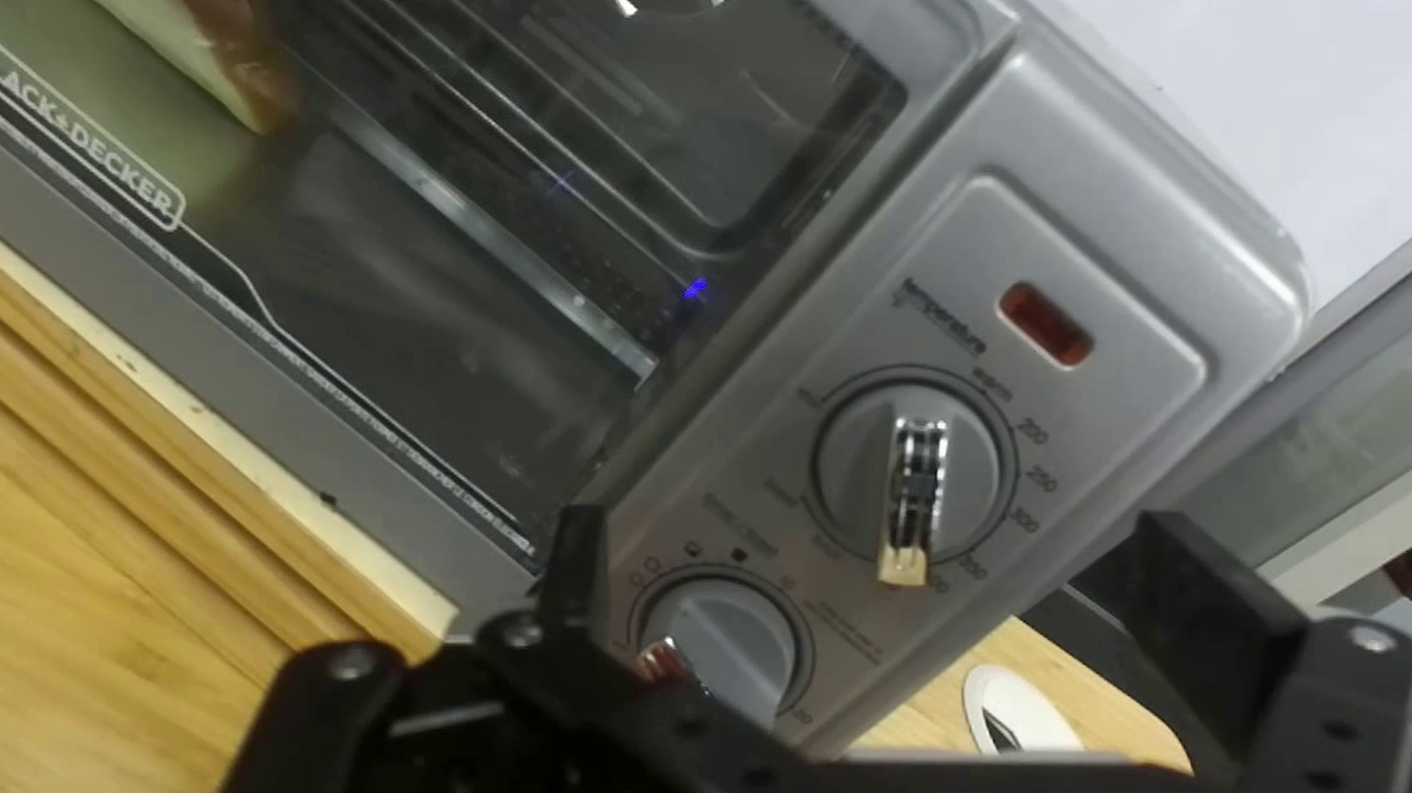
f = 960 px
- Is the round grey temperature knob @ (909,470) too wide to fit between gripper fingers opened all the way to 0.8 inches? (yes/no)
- Yes.
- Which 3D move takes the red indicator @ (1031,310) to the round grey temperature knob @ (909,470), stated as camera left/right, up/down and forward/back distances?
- 0.9 inches to the left, then 1.2 inches down, then 0.1 inches forward.
